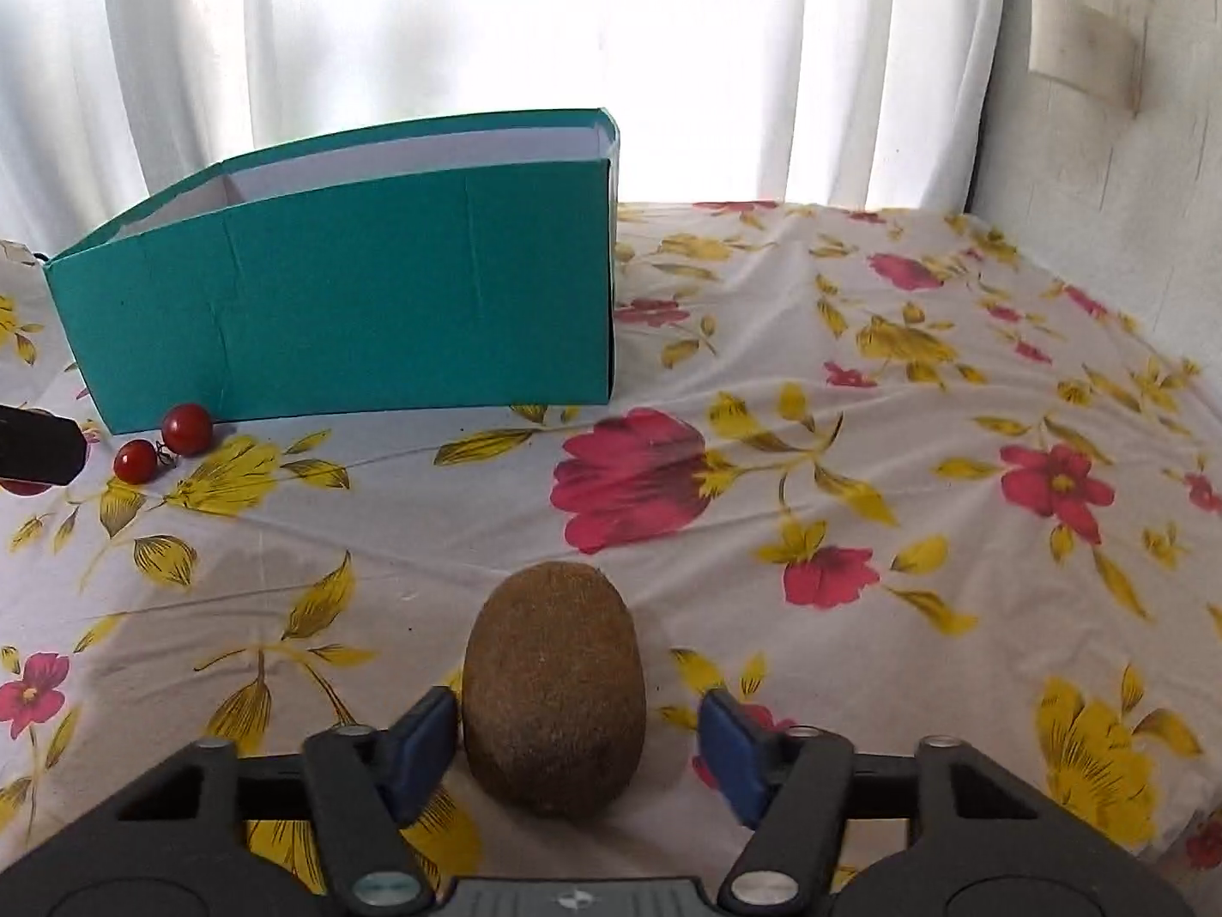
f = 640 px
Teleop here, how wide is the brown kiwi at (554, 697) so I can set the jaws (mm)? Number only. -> 44
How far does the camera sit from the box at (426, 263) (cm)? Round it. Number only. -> 23
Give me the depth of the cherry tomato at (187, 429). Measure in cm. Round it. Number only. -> 26
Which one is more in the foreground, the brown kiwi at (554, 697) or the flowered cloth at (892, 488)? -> brown kiwi
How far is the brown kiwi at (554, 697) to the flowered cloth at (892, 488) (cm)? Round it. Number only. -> 18
